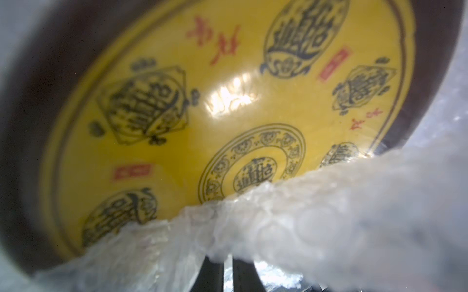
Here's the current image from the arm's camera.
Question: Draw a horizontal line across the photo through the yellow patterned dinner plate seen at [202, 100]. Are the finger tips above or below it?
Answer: Below.

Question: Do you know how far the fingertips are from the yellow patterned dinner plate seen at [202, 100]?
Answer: 7.5 cm.

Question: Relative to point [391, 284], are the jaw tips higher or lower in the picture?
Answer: Higher.

